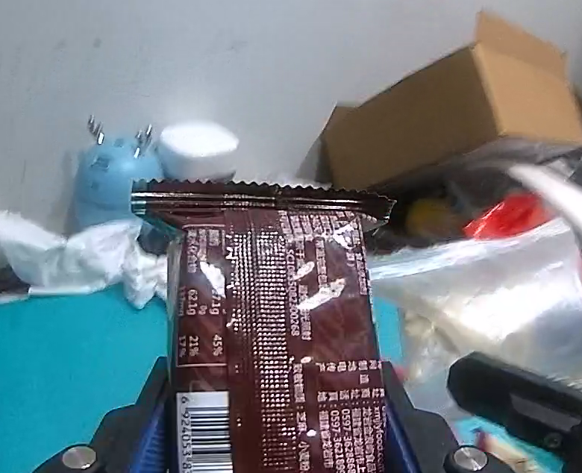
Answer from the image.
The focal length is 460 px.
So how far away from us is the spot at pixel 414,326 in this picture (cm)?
15.0 cm
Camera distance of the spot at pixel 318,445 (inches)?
3.4 in
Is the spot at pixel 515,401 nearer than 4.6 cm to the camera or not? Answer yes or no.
no
